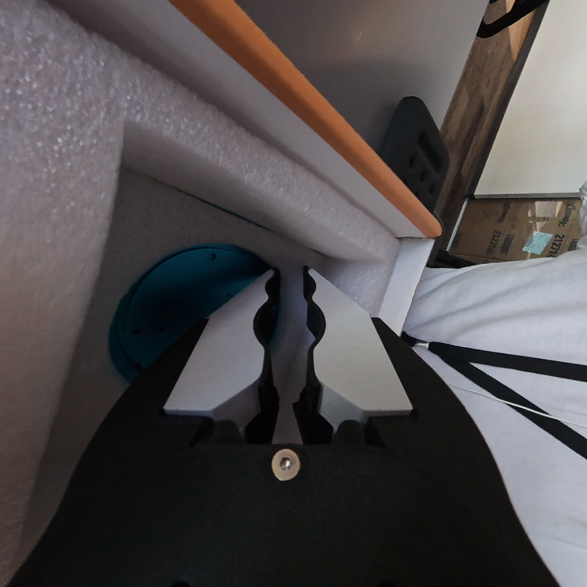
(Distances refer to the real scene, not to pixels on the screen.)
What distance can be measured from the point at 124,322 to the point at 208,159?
85 mm

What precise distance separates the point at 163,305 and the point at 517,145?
2831mm

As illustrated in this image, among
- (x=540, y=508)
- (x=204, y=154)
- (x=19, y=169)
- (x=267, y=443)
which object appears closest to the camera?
(x=19, y=169)

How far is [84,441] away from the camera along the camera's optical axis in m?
0.105

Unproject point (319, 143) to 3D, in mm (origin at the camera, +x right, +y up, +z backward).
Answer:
(8, 47, -78)

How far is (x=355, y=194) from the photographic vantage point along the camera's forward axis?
10.0cm

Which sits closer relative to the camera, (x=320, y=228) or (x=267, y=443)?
(x=320, y=228)

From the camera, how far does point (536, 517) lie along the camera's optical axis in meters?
0.225

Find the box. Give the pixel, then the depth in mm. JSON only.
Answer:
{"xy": [304, 95], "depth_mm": 67}

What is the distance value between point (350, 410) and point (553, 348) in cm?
30.9

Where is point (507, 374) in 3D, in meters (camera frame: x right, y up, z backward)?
(0.226, -0.086, -0.261)

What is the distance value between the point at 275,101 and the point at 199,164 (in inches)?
1.08

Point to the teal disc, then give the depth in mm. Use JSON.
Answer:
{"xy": [178, 301], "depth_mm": 125}

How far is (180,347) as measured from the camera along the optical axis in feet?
0.274

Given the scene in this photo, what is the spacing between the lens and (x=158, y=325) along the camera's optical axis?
0.398 feet

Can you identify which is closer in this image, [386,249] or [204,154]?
[204,154]

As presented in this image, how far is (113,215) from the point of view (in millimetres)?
101

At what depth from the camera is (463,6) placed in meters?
0.224

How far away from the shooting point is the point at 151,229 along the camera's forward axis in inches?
4.39
